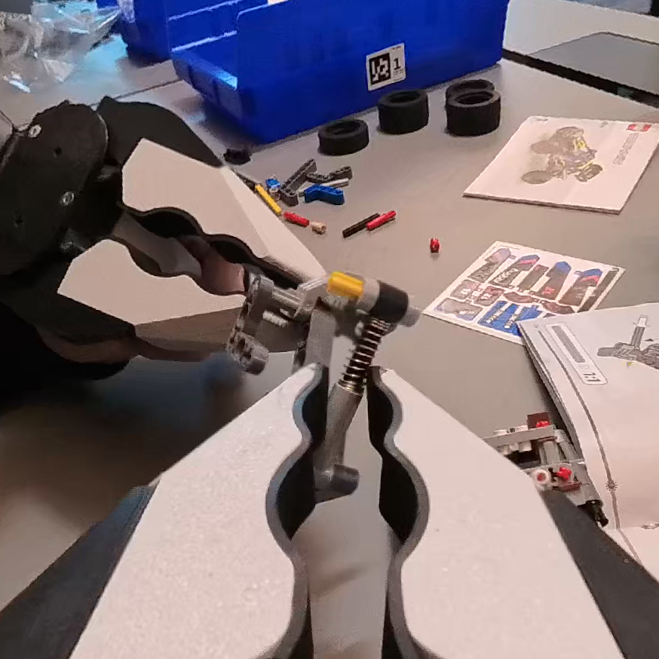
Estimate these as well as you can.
(1) Which is the far one, the spot at <437, 212> or the spot at <77, 590>?
Solution: the spot at <437, 212>
(2) How far is the spot at <148, 142> to the spot at <437, 212>? [centimeters]
Solution: 24.2 cm
(3) Is the separation between the spot at <199, 148> and the camera under 15 cm? Write 1 for yes and 0 for no.
Solution: 0
